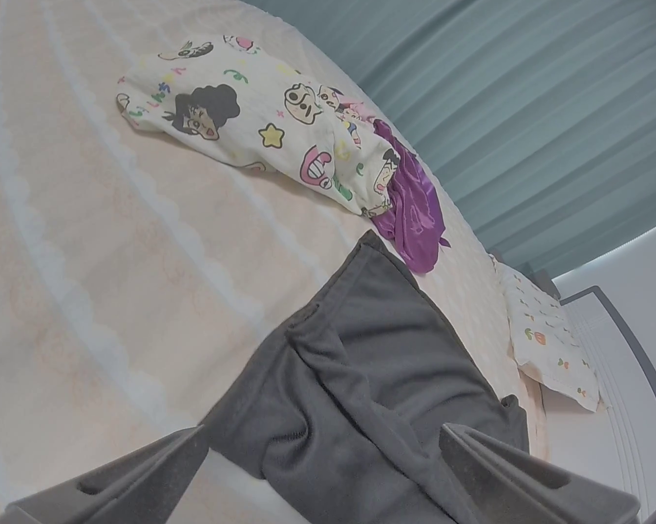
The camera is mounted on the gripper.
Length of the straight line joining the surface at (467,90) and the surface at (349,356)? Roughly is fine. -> ~1592 mm.
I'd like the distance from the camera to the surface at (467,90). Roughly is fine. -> ~1163 mm.
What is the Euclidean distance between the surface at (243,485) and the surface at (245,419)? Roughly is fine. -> ~35 mm.
